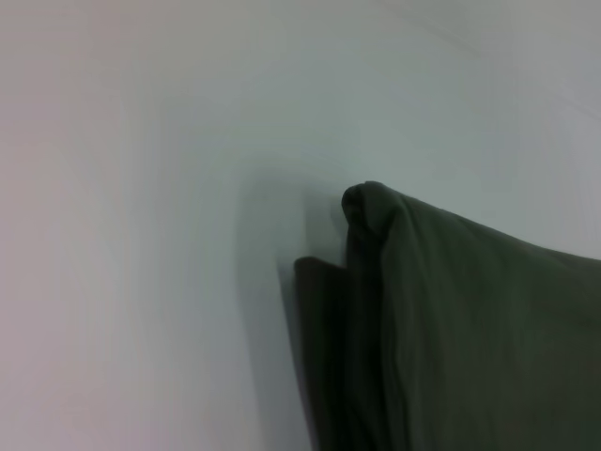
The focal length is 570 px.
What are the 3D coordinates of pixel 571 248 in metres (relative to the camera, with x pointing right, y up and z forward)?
(0.187, -0.013, 0.389)

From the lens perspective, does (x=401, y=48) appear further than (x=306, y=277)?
Yes

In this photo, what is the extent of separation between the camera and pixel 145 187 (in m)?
0.214

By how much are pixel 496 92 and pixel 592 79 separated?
8.80 inches

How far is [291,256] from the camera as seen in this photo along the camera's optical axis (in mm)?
239

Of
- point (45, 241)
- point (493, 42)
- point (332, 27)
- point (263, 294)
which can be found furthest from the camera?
point (493, 42)

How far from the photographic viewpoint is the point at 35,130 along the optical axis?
199mm

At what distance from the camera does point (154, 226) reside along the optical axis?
20.8cm

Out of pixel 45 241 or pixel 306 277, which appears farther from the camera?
pixel 306 277

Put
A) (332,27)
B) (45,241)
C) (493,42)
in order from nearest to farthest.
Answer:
(45,241), (332,27), (493,42)

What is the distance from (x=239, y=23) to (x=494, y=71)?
0.804ft

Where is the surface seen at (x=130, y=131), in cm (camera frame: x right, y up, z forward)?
(-6.3, 3.8, 22.2)

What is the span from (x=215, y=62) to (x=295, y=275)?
0.110 metres

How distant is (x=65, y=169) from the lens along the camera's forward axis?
19.9cm

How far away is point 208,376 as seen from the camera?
0.633ft

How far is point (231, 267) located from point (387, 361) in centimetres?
6.8

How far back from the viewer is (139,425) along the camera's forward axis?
0.566 ft

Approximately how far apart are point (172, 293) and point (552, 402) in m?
0.191

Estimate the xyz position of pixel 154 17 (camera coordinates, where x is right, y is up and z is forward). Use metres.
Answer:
(-0.063, 0.095, 0.259)

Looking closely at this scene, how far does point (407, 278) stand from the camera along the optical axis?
22.4 centimetres

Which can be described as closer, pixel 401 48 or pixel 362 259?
pixel 362 259

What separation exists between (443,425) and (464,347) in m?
0.037

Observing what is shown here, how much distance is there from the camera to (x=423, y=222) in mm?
242
